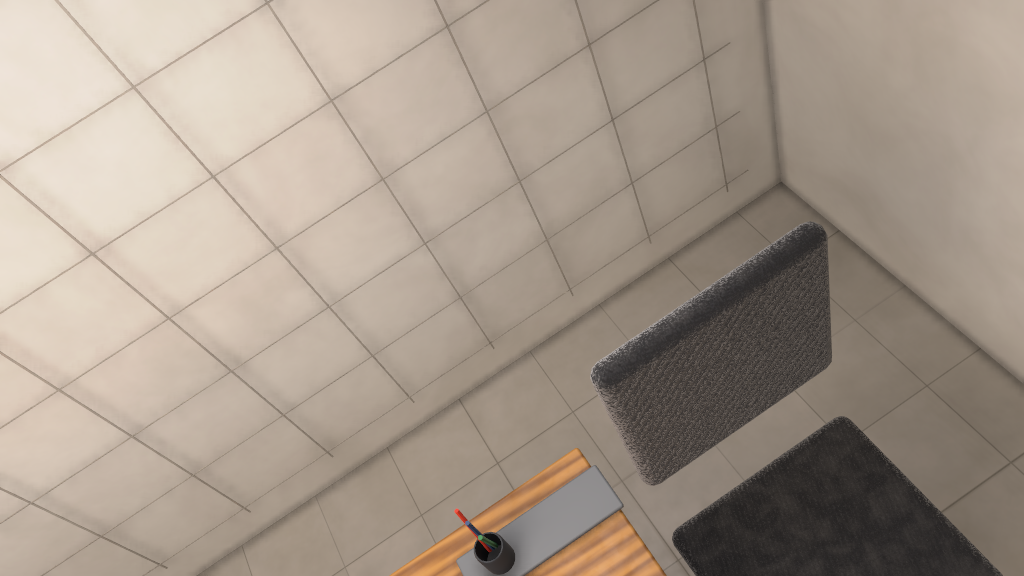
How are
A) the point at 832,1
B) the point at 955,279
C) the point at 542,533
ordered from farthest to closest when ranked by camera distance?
the point at 955,279 > the point at 832,1 > the point at 542,533

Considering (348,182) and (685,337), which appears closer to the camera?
(685,337)

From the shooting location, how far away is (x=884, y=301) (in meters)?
2.754

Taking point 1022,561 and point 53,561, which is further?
point 53,561

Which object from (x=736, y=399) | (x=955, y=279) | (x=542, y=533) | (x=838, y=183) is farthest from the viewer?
(x=838, y=183)

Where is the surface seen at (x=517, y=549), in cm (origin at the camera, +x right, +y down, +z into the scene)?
(1.2, 57.3, 189.9)

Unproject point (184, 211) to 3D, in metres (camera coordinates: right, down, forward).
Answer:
(-0.771, -0.180, 2.040)

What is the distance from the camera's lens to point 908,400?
8.387ft

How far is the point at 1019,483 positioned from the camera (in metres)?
2.340

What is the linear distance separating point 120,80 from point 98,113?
0.285 ft

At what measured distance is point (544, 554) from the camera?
1.874 m

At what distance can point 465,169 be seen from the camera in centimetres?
237.5

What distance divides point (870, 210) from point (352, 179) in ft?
5.196

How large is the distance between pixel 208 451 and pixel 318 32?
135.7 cm

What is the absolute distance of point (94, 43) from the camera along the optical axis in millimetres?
1666

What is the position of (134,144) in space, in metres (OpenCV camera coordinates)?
(-0.817, -0.310, 1.874)

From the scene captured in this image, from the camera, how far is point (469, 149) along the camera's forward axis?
2.335m

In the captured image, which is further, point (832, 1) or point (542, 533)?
point (832, 1)

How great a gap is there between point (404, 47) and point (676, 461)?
1.127 m

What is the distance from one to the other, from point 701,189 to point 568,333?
2.215 ft

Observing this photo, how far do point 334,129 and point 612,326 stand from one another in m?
1.316

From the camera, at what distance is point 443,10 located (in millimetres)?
2024

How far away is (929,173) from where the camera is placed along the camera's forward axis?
7.462ft
